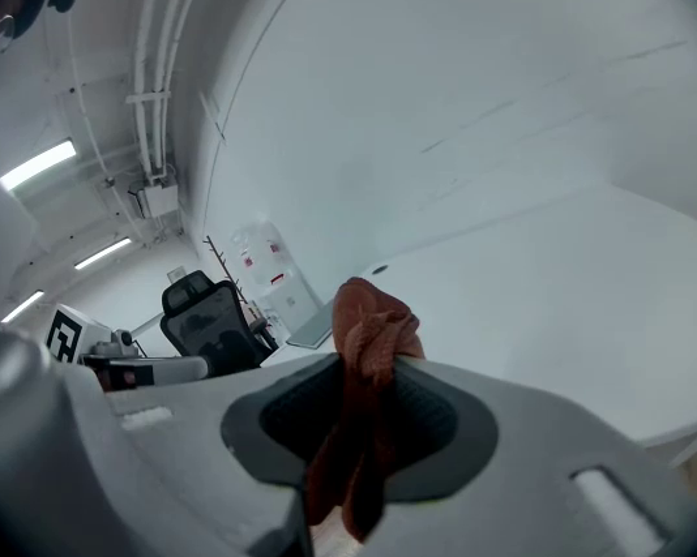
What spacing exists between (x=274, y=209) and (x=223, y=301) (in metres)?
0.729

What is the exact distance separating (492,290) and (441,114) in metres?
0.580

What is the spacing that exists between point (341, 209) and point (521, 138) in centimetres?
78.7

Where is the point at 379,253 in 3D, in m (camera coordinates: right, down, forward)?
(0.146, -0.118, 0.926)

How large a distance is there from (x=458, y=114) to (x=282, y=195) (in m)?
1.073

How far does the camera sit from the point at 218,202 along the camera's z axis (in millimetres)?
1978

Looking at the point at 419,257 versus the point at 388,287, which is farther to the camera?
the point at 419,257

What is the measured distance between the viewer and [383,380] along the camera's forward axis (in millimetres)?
95

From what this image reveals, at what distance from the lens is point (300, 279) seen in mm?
1514

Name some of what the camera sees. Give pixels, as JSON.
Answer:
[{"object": "rust-red cloth", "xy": [371, 317]}]

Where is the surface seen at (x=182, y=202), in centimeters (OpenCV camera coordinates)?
(-369.3, -158.1, 341.8)

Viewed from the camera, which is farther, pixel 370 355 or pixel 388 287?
pixel 388 287

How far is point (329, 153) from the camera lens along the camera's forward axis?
2.667ft

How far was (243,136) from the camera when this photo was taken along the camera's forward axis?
1.146m

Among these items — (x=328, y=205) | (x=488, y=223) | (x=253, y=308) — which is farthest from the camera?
(x=253, y=308)

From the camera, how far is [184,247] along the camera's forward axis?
451.5 cm

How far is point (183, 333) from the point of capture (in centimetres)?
106.0

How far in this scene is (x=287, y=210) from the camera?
3.998 ft
